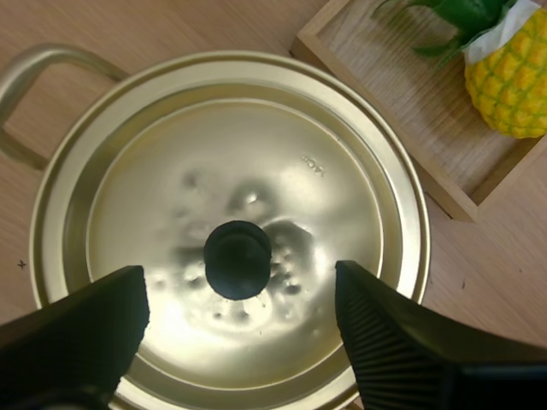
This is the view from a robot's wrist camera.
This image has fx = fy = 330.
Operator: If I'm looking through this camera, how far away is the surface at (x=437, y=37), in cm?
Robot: Approx. 21.1 cm
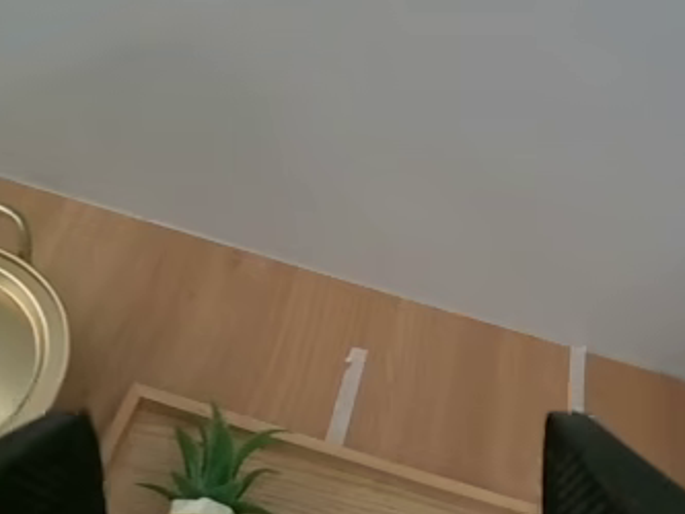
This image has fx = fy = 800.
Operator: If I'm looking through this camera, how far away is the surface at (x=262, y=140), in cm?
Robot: Approx. 53.6 cm
